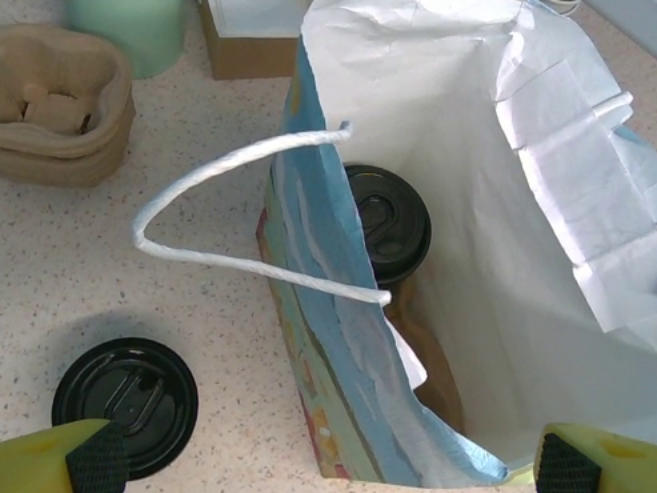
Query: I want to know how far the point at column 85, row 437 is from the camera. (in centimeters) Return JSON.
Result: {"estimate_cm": 8.0}
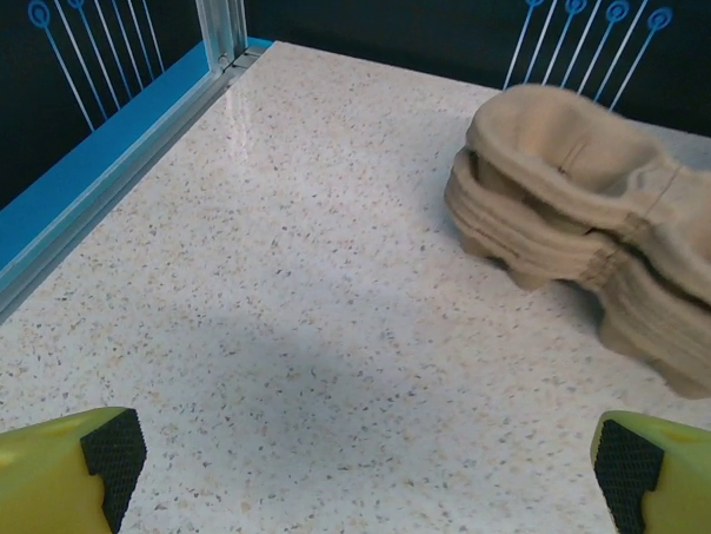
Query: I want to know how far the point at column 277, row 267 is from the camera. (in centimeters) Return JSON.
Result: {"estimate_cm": 30.7}
